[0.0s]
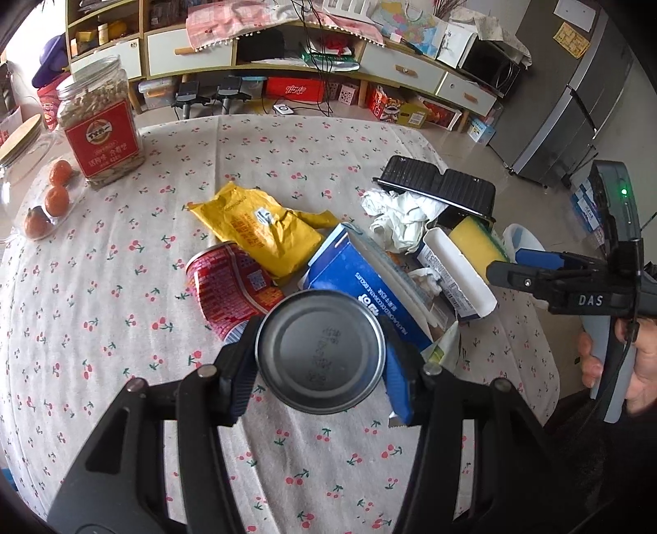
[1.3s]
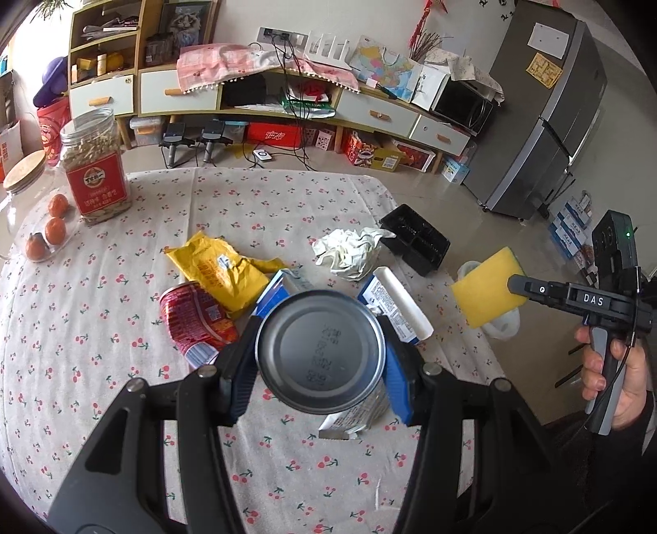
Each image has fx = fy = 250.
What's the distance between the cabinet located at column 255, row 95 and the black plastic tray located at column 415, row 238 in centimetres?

around 103.2 cm

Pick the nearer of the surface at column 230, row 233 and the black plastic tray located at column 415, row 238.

the surface at column 230, row 233

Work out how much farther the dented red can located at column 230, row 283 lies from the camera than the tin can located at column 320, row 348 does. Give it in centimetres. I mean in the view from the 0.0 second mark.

around 7.5 cm

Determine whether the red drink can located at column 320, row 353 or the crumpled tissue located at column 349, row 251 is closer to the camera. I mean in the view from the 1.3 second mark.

the red drink can

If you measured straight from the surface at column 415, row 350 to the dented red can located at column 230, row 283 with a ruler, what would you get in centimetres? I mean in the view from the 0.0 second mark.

around 12.9 cm

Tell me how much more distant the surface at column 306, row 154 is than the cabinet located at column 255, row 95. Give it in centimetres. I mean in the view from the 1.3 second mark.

around 23.5 cm

